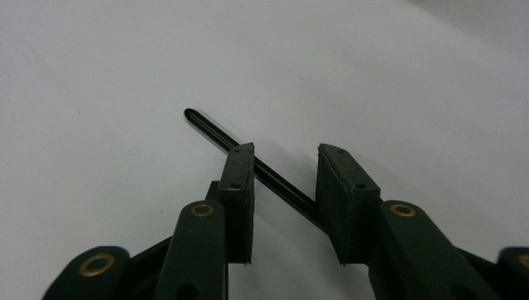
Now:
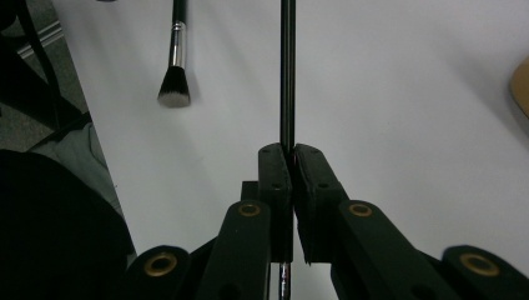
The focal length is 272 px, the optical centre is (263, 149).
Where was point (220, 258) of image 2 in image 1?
on the gripper
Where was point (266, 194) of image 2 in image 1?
on the gripper
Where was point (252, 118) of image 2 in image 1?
[41, 41]
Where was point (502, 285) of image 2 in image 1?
on the gripper
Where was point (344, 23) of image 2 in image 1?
out of view
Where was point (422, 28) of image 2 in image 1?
out of view
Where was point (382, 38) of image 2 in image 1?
out of view
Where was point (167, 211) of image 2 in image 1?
out of view
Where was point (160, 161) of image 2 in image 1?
out of view
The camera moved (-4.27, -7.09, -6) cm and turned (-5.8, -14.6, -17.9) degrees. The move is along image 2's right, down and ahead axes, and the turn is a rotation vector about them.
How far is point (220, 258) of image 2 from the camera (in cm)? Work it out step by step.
Match in image 1: it moves with the camera, so can't triangulate
Depth by eye ≈ 5.4 cm
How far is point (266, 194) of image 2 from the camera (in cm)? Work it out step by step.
Match in image 1: it moves with the camera, so can't triangulate
Depth by eye ≈ 7.5 cm
